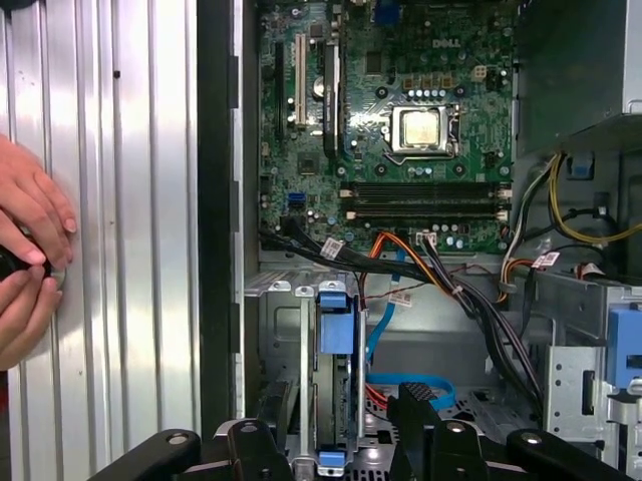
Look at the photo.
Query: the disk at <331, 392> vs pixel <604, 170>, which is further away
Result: Pixel <604, 170>, I'd say.
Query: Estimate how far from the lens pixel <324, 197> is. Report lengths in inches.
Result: Approximately 15.5 in.
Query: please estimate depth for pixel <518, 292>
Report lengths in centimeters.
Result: Depth: 36.6 cm.
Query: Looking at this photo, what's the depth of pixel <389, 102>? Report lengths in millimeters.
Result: Roughly 387 mm from the viewpoint.
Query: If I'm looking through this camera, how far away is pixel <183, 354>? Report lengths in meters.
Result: Roughly 0.432 m from the viewpoint.
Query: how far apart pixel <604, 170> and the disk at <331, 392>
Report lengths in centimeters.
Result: Approximately 34.3 cm.
